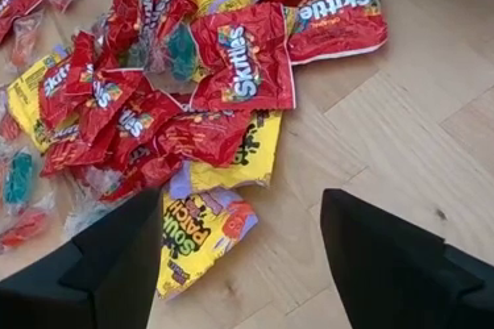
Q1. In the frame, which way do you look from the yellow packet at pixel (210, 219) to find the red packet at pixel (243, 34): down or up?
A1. Up

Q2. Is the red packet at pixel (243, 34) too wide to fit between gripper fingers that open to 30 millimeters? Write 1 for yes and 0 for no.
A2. 1

